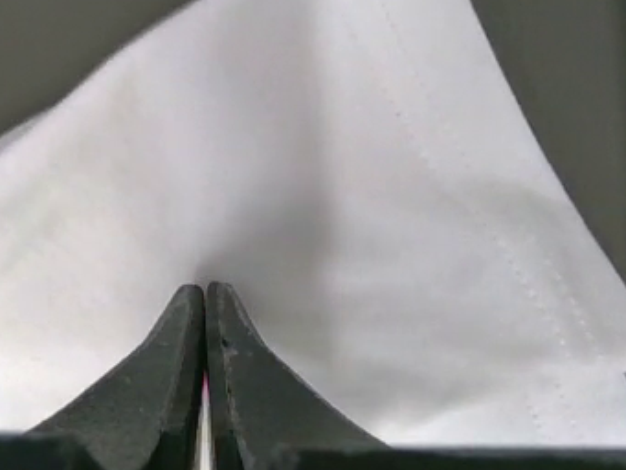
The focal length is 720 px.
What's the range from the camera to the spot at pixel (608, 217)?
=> 14.7 cm
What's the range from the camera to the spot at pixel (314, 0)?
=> 13.2 cm
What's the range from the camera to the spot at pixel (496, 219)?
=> 14.4 cm
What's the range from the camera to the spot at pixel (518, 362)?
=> 15.1 cm
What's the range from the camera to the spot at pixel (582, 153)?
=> 14.3 cm
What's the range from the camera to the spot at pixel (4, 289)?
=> 14.7 cm
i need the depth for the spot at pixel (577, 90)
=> 13.9 cm
